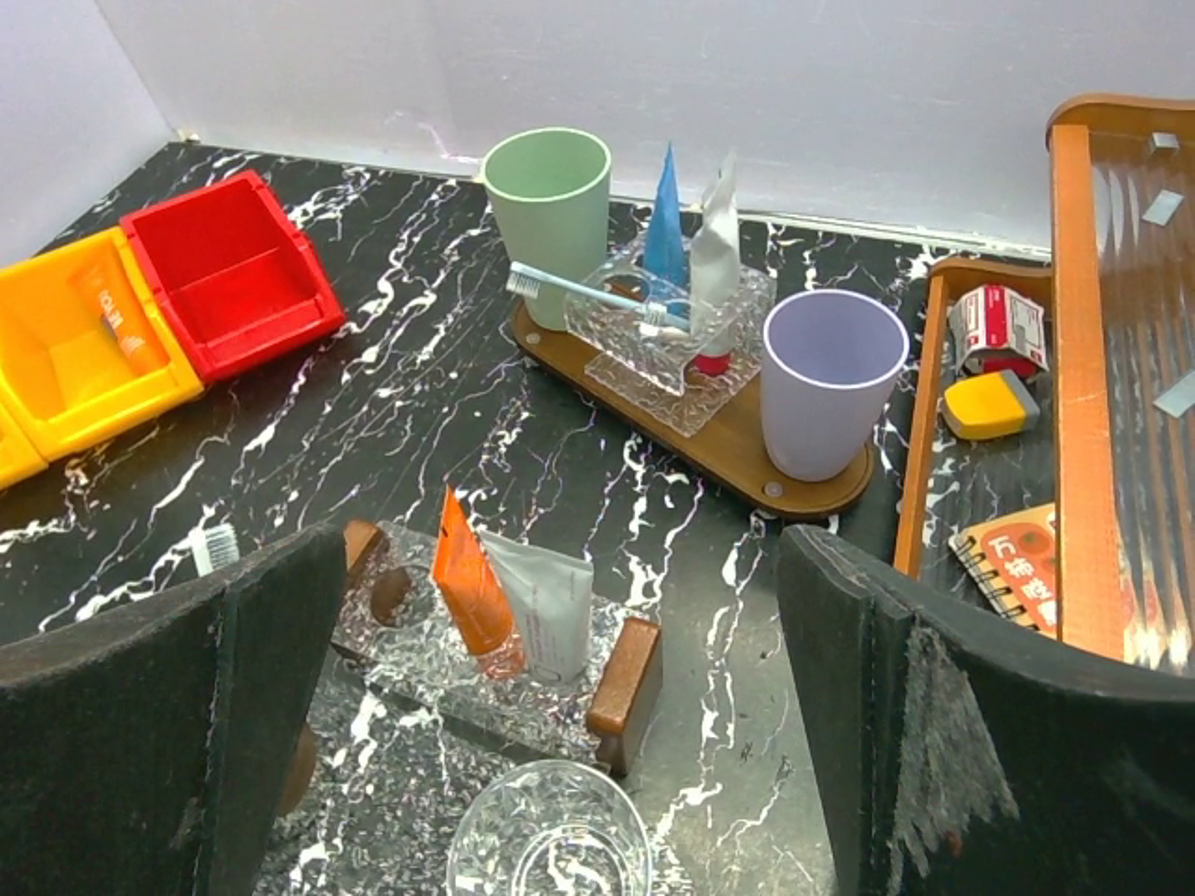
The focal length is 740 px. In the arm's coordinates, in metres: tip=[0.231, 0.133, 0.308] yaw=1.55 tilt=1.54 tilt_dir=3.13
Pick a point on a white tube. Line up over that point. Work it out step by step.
White tube: at (548, 602)
Going straight down, the gripper lands at: (624, 797)
Offset right in the image ≈ -0.026 m
Offset up in the image ≈ 0.064 m
Image right, in the arm's axes = (cos(yaw), sin(yaw)) = (cos(1.55), sin(1.55)) = (0.021, 1.000)
Image up, in the arm's axes = (-sin(yaw), cos(yaw)) = (-1.000, 0.021)
Move = offset right * image right + offset up * image up = -0.026 * (0.021, 1.000) + 0.064 * (-1.000, 0.021) = (-0.065, -0.025) m
New position = tip + move = (0.231, 0.133) + (-0.065, -0.025) = (0.166, 0.108) m
Distance to move = sqrt((-0.065)^2 + (-0.025)^2) = 0.070 m
Lined up before moving (within 0.02 m)? 0.070 >= 0.02, so no
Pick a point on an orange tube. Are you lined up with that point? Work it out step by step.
Orange tube: at (467, 579)
Going straight down, the gripper lands at: (624, 797)
Offset right in the image ≈ -0.064 m
Offset up in the image ≈ 0.081 m
Image right, in the arm's axes = (cos(yaw), sin(yaw)) = (cos(1.55), sin(1.55)) = (0.021, 1.000)
Image up, in the arm's axes = (-sin(yaw), cos(yaw)) = (-1.000, 0.021)
Move = offset right * image right + offset up * image up = -0.064 * (0.021, 1.000) + 0.081 * (-1.000, 0.021) = (-0.082, -0.062) m
New position = tip + move = (0.231, 0.133) + (-0.082, -0.062) = (0.149, 0.071) m
Distance to move = sqrt((-0.082)^2 + (-0.062)^2) = 0.103 m
Lined up (within 0.02 m)? 0.103 >= 0.02, so no
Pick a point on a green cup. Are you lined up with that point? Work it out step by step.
Green cup: at (549, 210)
Going straight down, the gripper lands at: (624, 797)
Offset right in the image ≈ -0.032 m
Offset up in the image ≈ 0.334 m
Image right, in the arm's axes = (cos(yaw), sin(yaw)) = (cos(1.55), sin(1.55)) = (0.021, 1.000)
Image up, in the arm's axes = (-sin(yaw), cos(yaw)) = (-1.000, 0.021)
Move = offset right * image right + offset up * image up = -0.032 * (0.021, 1.000) + 0.334 * (-1.000, 0.021) = (-0.335, -0.025) m
New position = tip + move = (0.231, 0.133) + (-0.335, -0.025) = (-0.104, 0.108) m
Distance to move = sqrt((-0.335)^2 + (-0.025)^2) = 0.336 m
Lined up (within 0.02 m)? 0.336 >= 0.02, so no
